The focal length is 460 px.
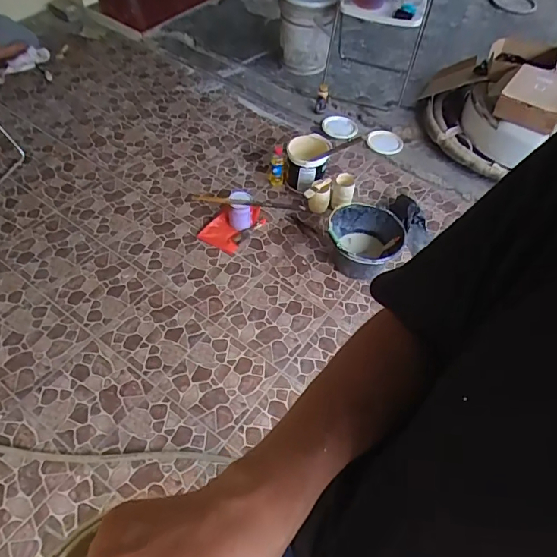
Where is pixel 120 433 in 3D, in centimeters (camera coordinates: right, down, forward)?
(-48.3, 47.4, 140.4)

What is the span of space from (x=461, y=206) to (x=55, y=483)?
6.155 feet

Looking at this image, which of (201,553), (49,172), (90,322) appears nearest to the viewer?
(201,553)

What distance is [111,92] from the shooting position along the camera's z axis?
2387 mm

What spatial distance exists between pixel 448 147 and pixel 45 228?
1828 millimetres

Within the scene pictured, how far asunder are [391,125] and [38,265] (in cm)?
171.9

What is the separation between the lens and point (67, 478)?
1.331 meters

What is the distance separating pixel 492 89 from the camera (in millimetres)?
2073

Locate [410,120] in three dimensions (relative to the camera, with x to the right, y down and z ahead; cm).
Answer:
(64.8, -77.4, 225.0)

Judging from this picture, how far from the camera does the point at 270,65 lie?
2483mm

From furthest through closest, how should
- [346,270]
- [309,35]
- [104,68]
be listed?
1. [104,68]
2. [309,35]
3. [346,270]

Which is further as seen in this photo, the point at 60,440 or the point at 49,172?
the point at 49,172

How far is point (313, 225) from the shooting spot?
195.0 centimetres

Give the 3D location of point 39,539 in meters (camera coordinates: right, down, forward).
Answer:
(-0.650, 0.710, 1.248)

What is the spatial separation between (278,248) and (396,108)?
43.94 inches

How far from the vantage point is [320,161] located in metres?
1.869

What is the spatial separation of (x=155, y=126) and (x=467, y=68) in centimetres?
163.7

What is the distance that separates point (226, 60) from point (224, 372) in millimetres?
1880

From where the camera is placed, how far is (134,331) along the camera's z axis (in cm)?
161.7

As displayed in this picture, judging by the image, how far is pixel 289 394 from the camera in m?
1.519

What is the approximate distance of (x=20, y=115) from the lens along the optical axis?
7.459 ft

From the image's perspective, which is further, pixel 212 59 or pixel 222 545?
pixel 212 59
